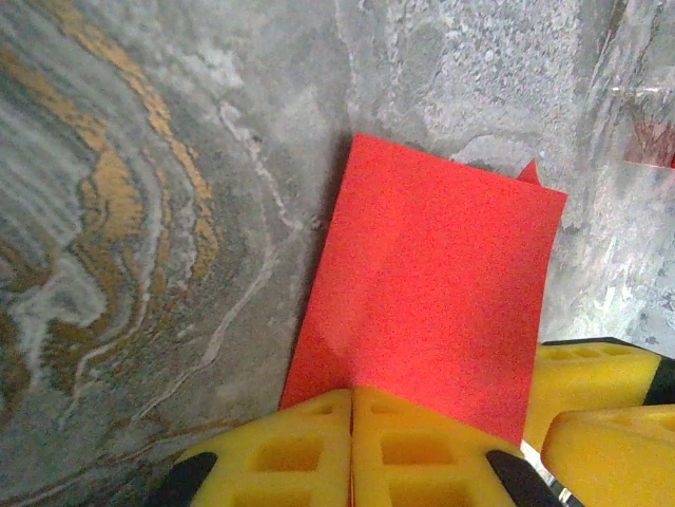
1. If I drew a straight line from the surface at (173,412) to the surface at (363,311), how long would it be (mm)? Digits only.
37
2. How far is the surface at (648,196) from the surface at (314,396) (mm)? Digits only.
285
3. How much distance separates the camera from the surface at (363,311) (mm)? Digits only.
80
